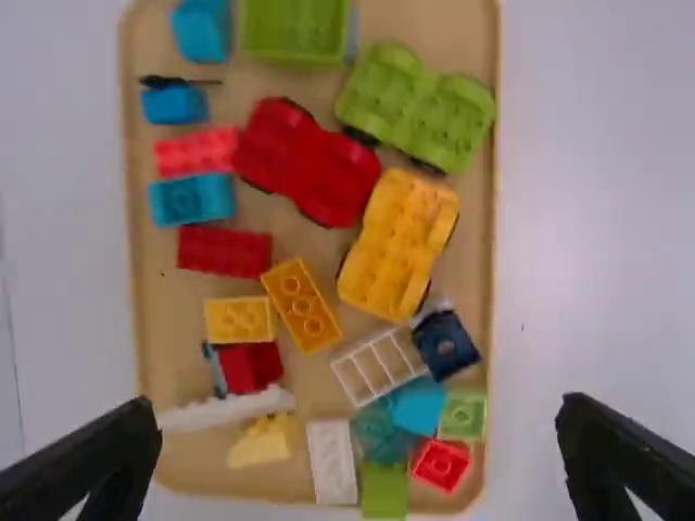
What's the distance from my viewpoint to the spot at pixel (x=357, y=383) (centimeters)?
32.1 centimeters

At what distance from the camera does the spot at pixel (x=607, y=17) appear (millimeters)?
274 millimeters

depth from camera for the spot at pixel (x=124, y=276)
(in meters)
0.343 meters

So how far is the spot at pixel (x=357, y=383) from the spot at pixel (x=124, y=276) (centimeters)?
20.8 centimeters

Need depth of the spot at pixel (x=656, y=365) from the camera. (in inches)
11.6 inches

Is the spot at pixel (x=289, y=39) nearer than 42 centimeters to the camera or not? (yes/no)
yes

